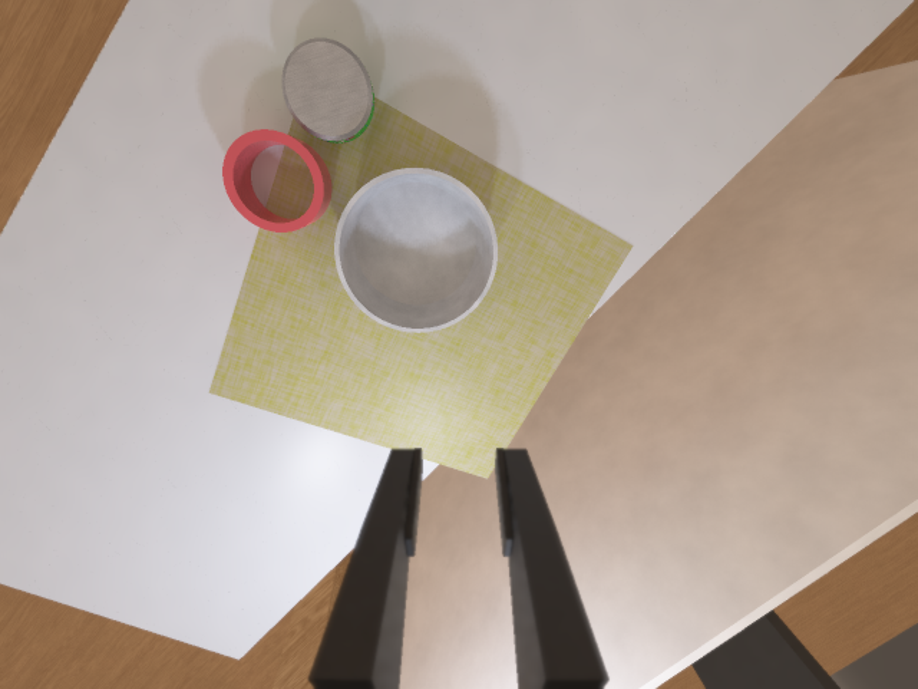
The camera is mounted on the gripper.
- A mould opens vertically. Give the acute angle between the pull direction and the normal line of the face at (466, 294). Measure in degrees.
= 83
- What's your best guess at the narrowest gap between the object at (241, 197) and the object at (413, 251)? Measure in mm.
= 25
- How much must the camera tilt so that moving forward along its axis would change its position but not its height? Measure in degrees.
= 66
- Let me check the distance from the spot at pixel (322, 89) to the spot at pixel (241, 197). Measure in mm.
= 132
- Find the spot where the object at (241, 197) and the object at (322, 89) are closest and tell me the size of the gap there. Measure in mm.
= 12
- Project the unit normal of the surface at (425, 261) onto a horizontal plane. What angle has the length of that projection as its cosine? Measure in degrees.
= 90
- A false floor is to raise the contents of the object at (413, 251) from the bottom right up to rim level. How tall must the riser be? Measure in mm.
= 66
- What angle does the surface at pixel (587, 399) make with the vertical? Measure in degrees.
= 0
